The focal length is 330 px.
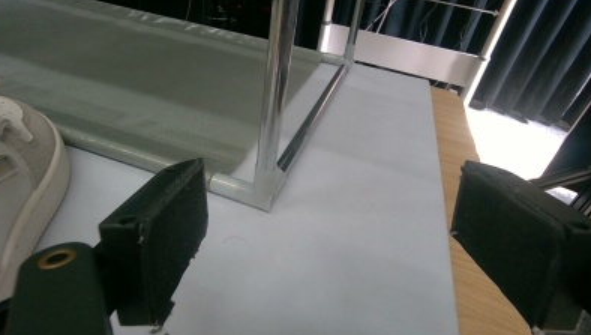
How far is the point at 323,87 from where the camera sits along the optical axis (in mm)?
326

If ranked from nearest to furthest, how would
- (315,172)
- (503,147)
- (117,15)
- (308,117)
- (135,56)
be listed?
1. (315,172)
2. (308,117)
3. (135,56)
4. (117,15)
5. (503,147)

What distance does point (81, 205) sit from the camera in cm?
16.4

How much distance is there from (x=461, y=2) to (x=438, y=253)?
1.948m

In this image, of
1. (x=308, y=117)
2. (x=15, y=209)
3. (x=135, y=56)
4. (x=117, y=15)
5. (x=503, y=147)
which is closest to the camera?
(x=15, y=209)

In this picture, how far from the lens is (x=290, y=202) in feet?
0.611

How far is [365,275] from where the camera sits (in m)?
0.153

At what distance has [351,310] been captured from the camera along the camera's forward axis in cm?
13.8

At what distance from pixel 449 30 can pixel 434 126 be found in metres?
1.795

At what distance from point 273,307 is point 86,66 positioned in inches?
10.90

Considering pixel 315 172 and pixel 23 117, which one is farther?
pixel 315 172

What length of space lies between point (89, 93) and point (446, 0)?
6.336 feet

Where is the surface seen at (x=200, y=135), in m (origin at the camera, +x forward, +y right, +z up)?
(0.225, -0.065, 0.022)

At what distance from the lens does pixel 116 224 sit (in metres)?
0.061

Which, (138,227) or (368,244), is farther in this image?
(368,244)

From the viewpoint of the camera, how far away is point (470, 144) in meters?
0.280

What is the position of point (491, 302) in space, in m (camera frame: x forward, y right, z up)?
(0.151, 0.092, -0.063)

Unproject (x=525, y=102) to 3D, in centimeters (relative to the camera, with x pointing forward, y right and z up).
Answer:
(192.6, 138.2, 38.7)

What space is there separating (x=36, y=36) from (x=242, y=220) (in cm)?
32.4

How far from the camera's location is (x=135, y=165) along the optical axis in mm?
193

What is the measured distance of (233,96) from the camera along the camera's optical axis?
0.280m

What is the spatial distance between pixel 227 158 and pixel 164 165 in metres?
0.039

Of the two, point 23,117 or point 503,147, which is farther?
point 503,147
